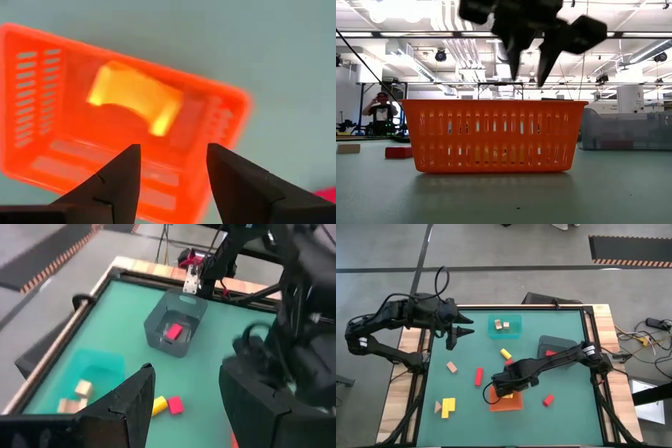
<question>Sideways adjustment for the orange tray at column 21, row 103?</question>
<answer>Around 110mm left.</answer>
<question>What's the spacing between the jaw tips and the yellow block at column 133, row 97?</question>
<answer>I estimate 84mm.</answer>
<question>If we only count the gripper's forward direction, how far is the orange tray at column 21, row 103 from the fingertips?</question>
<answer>It's 69mm.</answer>
